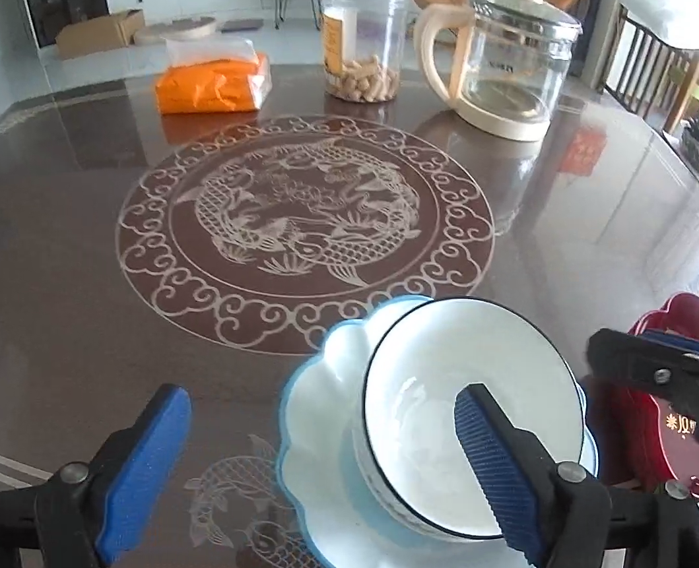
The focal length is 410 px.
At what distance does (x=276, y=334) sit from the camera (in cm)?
28.6

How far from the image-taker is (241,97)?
0.469 m

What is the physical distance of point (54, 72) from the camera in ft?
6.645

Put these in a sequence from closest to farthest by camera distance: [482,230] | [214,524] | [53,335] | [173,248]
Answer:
[214,524]
[53,335]
[173,248]
[482,230]

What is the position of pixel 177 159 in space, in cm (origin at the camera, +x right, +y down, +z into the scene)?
(-19.3, -14.2, 41.7)

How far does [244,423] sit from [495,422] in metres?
0.189

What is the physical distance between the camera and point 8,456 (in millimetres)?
198

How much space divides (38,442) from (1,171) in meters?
0.442

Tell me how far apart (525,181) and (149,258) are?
15.89 inches

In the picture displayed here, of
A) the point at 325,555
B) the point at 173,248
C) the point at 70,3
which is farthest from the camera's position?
the point at 70,3

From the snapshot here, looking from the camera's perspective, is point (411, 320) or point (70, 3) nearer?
point (411, 320)

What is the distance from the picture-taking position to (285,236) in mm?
348

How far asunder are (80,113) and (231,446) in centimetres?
58.4

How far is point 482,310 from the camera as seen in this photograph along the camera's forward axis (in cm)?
19.5

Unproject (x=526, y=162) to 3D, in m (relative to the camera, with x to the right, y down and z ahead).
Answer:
(0.221, -0.149, 0.455)

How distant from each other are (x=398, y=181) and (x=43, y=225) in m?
0.384

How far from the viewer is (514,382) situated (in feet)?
0.644

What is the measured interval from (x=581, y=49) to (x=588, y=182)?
91.82 inches

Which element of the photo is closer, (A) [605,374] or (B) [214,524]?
(A) [605,374]

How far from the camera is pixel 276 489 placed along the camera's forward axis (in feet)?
0.718

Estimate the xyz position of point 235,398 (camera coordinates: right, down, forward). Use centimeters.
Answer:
(-7.5, 7.6, 25.4)

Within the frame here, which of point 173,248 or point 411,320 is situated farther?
point 173,248

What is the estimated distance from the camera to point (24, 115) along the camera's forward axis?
0.517 metres
